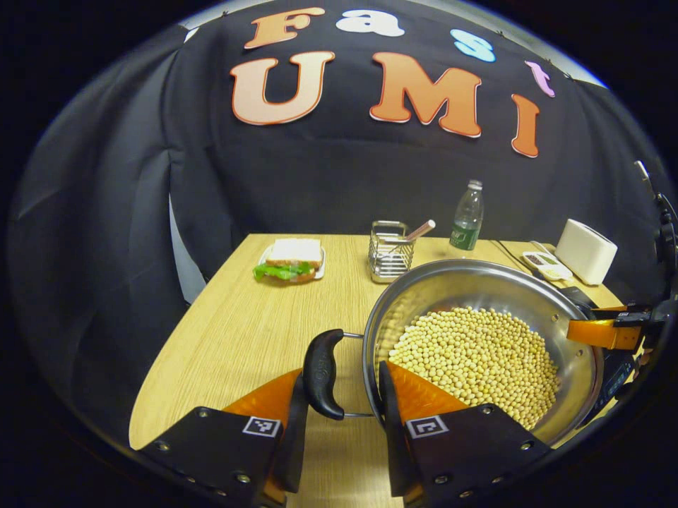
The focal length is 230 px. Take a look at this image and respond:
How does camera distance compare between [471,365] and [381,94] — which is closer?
[471,365]

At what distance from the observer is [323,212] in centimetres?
69.8

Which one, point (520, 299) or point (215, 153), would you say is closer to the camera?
point (520, 299)

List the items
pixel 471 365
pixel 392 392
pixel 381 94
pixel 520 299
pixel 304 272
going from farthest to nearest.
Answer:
1. pixel 381 94
2. pixel 304 272
3. pixel 520 299
4. pixel 471 365
5. pixel 392 392

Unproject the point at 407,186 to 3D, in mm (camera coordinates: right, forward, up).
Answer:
(208, 640, 234)

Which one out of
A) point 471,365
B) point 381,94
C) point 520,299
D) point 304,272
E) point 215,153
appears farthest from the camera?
point 215,153

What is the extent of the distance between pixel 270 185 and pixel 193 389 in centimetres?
63.0

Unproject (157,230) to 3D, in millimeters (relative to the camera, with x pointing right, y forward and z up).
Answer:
(-548, 518, 84)

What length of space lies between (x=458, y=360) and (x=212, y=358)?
289 mm

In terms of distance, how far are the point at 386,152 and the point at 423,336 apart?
581 millimetres

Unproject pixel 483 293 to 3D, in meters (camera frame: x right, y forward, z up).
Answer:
(0.169, 0.222, -0.053)

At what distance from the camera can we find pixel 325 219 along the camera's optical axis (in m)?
0.712

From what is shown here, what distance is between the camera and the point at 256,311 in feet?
1.081

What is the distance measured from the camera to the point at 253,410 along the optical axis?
7.4cm

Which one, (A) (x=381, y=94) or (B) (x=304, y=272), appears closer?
(B) (x=304, y=272)

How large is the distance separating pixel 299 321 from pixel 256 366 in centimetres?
10.5

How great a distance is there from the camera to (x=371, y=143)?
571mm

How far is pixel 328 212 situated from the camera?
0.697 m

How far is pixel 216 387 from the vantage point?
7.58 inches

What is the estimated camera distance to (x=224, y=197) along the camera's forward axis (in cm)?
66.2

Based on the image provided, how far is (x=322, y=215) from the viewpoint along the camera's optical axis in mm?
704

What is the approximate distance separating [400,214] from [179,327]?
66.9 cm

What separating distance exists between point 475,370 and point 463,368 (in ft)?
0.045
